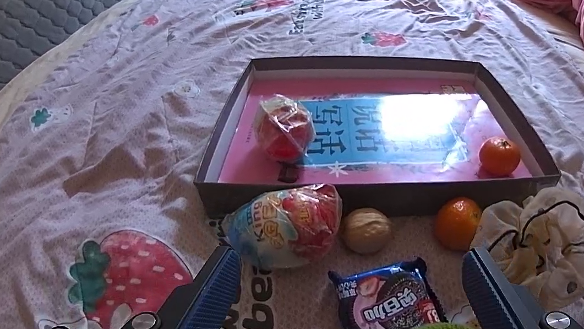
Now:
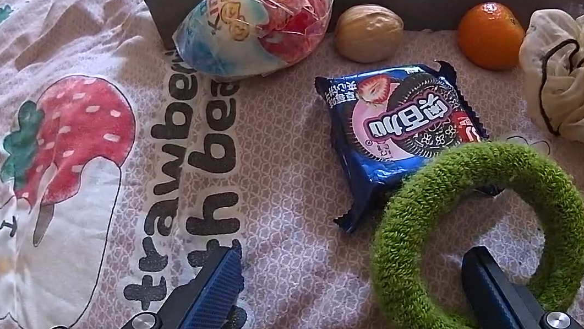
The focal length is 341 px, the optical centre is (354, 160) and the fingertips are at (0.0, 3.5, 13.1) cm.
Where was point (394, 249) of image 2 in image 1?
out of view
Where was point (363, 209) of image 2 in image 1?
out of view
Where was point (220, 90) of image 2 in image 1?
[259, 271]
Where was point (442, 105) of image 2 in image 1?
[413, 296]
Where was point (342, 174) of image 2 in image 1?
out of view
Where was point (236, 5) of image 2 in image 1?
[275, 224]
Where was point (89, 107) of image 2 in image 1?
[155, 266]
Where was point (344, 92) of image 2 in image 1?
[348, 289]
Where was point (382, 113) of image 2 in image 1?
[372, 303]
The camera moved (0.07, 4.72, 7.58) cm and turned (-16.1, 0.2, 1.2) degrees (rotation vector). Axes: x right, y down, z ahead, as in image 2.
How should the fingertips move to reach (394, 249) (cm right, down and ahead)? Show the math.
Match in image 1: out of view, so can't triangulate
Depth ≈ 9.5 cm
Right of the camera = (x - centre x) * depth / focal length = (394 - 354) * 9.5 / 341 = 1.1 cm
Down from the camera = (y - centre y) * depth / focal length = (249 - 160) * 9.5 / 341 = 2.5 cm
From the fingertips = (right, down, depth) - fingertips = (1.1, 2.5, 9.5) - (0.0, 3.5, 13.1) = (1.1, -1.0, -3.6) cm
Between the fingers? no
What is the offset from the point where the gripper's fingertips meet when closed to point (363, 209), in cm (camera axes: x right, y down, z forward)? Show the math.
Match in image 1: out of view, so can't triangulate
Depth ≈ 11.9 cm
Right of the camera = (x - centre x) * depth / focal length = (363 - 354) * 11.9 / 341 = 0.3 cm
Down from the camera = (y - centre y) * depth / focal length = (209 - 160) * 11.9 / 341 = 1.7 cm
From the fingertips = (right, down, depth) - fingertips = (0.3, 1.7, 11.9) - (0.0, 3.5, 13.1) = (0.3, -1.8, -1.2) cm
Between the fingers? no
